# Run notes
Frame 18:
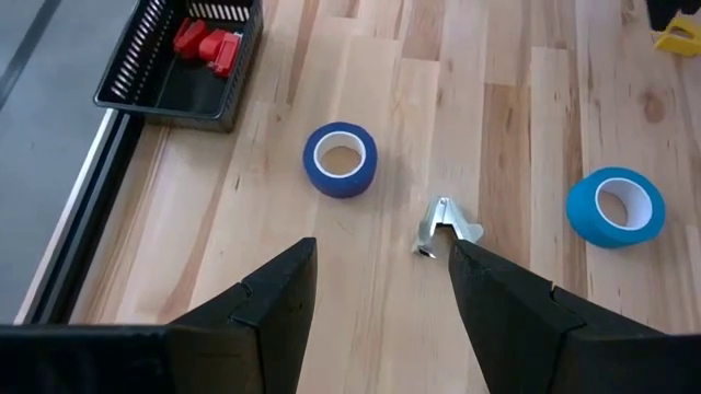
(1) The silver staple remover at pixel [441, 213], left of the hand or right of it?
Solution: Right, no doubt.
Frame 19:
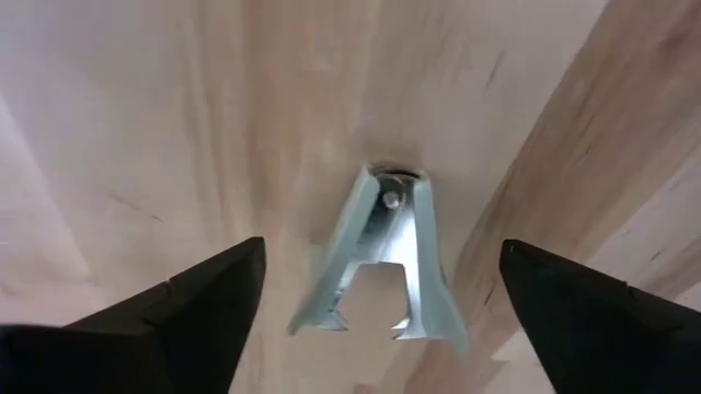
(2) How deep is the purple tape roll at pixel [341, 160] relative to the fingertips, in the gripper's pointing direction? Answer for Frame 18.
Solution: I'd say 21.8 centimetres.
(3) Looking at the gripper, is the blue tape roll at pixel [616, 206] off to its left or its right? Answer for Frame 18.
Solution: Confirmed: right.
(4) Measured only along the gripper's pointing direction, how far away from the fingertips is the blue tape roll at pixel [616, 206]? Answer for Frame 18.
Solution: Around 18.2 centimetres forward.
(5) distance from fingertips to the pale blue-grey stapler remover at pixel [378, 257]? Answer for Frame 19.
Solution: 1.1 centimetres in a straight line.
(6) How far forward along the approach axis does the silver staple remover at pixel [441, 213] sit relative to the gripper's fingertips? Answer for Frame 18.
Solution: Roughly 16.8 centimetres ahead of the tips.
